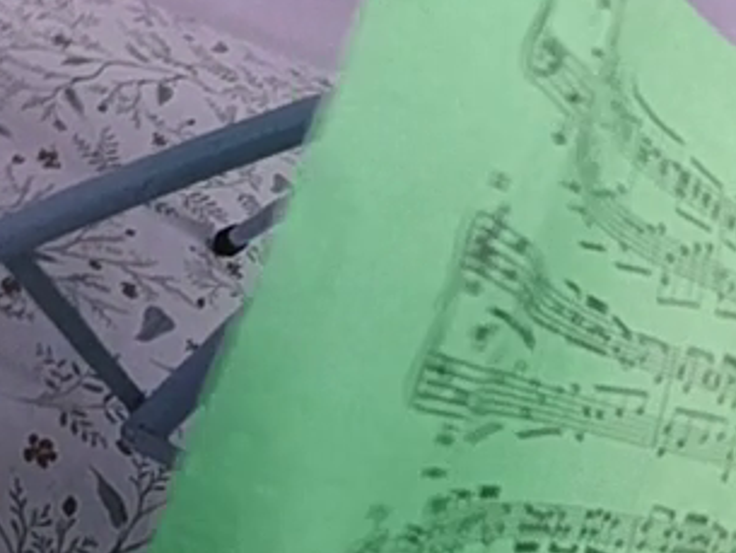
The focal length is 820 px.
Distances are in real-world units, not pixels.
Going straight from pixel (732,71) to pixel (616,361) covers 8 centimetres.
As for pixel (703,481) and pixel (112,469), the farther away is pixel (112,469).
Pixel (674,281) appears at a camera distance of 17 centimetres.
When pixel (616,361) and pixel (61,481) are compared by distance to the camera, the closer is pixel (616,361).
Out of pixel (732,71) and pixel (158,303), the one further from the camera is pixel (158,303).
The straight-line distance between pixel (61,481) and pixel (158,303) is 14 centimetres.
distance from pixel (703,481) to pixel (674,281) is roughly 5 centimetres
